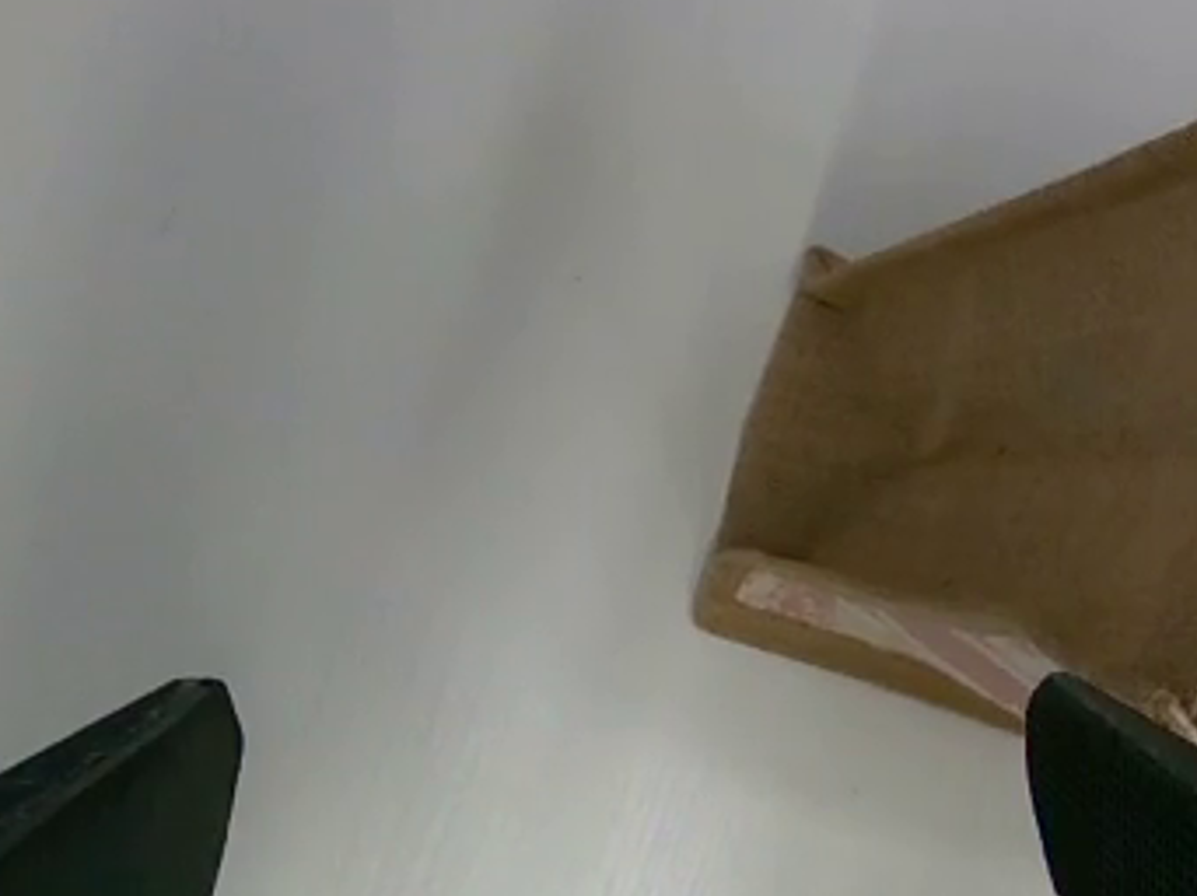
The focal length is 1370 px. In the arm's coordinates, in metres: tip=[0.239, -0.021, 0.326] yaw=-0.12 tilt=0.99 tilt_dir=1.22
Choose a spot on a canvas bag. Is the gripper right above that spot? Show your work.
Canvas bag: at (1037, 425)
Going straight down, the gripper lands at: (312, 665)
Gap right in the image: about 0.177 m
Gap up in the image: about 0.066 m
Image right, in the arm's axes = (cos(yaw), sin(yaw)) = (cos(-0.12), sin(-0.12)) = (0.993, -0.120)
Image up, in the arm's axes = (-sin(yaw), cos(yaw)) = (0.120, 0.993)
Move = gap right * image right + gap up * image up = 0.177 * (0.993, -0.120) + 0.066 * (0.120, 0.993) = (0.184, 0.044) m
Goal = tip + move = (0.239, -0.021) + (0.184, 0.044) = (0.423, 0.023) m
Length of the move = sqrt(0.184^2 + 0.044^2) = 0.189 m
Lined up (within 0.02 m)? 0.189 >= 0.02, so no
